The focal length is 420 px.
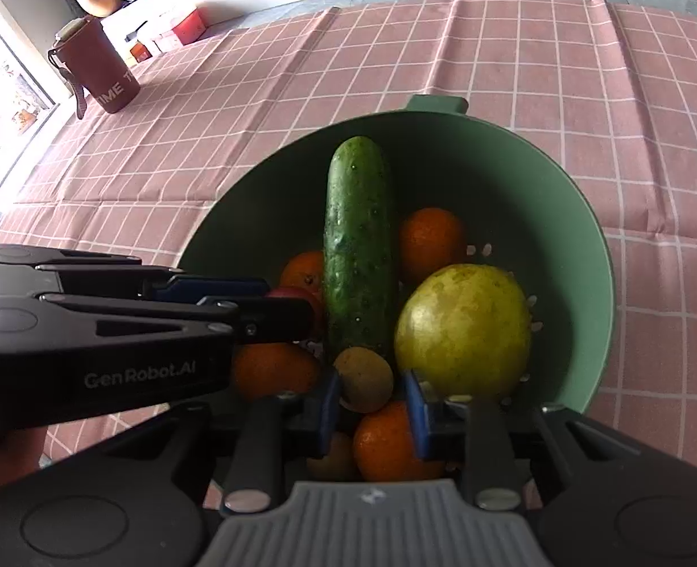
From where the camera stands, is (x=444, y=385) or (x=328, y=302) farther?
(x=328, y=302)

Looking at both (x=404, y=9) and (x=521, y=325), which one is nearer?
(x=521, y=325)

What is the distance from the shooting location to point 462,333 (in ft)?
0.525

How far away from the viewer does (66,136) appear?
599 mm

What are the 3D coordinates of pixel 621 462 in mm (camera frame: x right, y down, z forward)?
(47, 32, 58)

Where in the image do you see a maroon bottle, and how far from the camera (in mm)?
(102, 69), 490 mm

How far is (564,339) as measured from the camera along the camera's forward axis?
0.163 m

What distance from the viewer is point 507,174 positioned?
187 mm

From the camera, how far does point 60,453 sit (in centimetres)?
27.1

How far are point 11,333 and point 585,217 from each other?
7.46 inches

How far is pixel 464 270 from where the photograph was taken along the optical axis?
6.96 inches

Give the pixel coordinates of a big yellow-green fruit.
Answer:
[460,331]

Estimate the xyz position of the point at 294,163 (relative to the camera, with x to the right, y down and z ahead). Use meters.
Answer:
(-0.029, -0.064, 0.222)

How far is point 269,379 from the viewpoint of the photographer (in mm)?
188

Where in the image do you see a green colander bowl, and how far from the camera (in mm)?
(563, 211), 162 mm

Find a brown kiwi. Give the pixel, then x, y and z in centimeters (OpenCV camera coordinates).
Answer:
[364, 376], at (0.6, 3.7, 16.8)

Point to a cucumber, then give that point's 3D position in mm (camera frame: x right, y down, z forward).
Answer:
(357,246), at (4, -17, 191)

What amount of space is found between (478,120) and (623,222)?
0.384ft

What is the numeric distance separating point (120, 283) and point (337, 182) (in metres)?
0.110

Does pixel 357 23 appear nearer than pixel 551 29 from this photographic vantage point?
No

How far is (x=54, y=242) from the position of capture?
425 millimetres

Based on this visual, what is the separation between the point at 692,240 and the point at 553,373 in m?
0.140
